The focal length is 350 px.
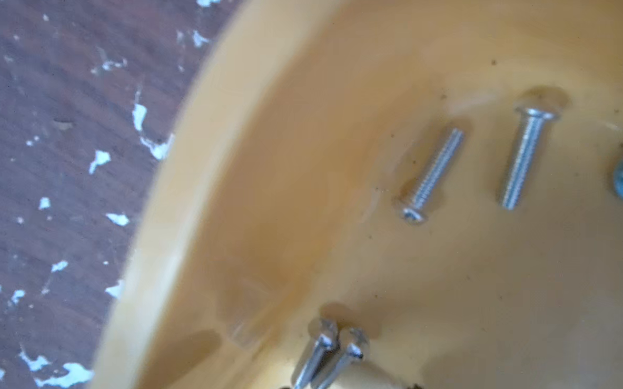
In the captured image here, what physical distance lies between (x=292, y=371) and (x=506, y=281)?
6.6cm

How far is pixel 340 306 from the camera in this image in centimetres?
9.8

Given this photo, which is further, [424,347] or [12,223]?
[12,223]

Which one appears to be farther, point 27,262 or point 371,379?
point 27,262

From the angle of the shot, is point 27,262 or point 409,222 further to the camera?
point 27,262

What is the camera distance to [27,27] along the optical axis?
11.6 cm

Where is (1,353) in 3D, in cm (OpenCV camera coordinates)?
(-11.8, 5.8, 14.6)

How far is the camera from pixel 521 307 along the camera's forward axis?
0.085m

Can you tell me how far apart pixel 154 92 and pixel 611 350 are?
0.138 meters

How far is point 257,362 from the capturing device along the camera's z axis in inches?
4.23

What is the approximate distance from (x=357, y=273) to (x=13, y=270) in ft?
0.410

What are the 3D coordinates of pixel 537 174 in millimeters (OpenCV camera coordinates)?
(53, -4, 79)

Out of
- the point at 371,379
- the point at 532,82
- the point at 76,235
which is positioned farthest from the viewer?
the point at 76,235

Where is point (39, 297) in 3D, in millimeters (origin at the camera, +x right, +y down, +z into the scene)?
(-96, 35, 134)

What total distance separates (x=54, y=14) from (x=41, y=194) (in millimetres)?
53

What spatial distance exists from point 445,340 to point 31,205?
0.138 meters

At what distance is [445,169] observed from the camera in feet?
0.276

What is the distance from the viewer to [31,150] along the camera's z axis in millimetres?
124

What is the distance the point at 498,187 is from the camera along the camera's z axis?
82mm

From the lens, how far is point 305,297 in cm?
10.0

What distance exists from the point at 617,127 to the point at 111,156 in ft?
0.444

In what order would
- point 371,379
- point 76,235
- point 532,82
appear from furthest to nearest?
1. point 76,235
2. point 371,379
3. point 532,82

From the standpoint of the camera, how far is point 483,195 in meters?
0.083
